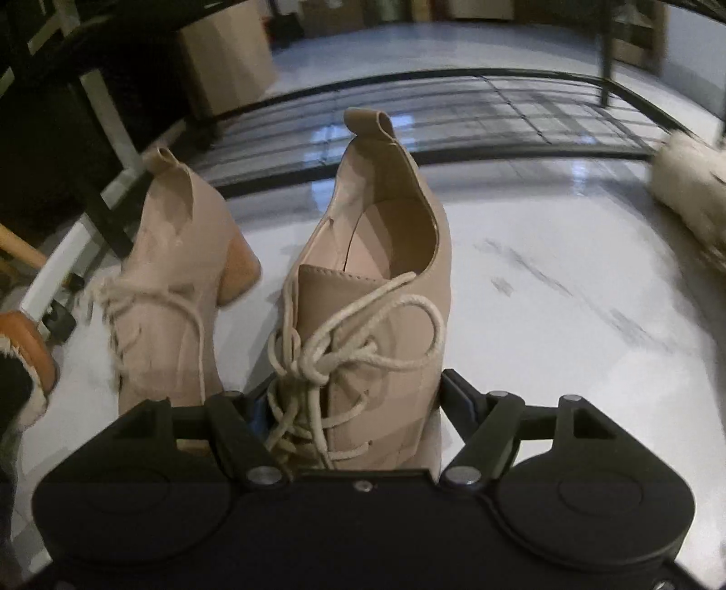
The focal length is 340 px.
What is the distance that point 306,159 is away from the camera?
39.9 cm

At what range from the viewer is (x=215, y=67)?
502mm

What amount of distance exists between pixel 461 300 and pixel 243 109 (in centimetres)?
51.5

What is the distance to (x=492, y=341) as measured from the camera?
0.640 ft

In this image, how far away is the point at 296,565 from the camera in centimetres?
3.6

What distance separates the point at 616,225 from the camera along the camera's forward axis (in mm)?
235

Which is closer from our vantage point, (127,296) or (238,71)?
(127,296)

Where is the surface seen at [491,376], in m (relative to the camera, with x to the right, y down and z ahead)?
(0.072, 0.043, 0.181)

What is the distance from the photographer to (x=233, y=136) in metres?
0.530

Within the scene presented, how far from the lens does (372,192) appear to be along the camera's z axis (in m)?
0.143

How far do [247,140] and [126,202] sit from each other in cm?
24.2

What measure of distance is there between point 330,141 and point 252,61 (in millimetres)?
512

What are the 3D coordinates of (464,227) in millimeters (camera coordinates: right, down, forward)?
(82, -60, 265)

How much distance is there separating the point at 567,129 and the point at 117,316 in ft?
1.728

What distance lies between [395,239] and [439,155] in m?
0.165

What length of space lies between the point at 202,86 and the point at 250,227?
0.383 metres

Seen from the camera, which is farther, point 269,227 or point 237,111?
point 237,111

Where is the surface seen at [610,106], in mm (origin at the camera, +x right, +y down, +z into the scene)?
(447, -354, 419)

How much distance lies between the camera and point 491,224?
0.263 metres

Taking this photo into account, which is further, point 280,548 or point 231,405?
point 231,405

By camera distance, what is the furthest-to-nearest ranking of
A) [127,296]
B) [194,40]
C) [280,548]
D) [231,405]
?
1. [194,40]
2. [127,296]
3. [231,405]
4. [280,548]

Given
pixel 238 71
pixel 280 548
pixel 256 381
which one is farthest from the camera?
pixel 238 71

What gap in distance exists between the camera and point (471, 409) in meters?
0.097
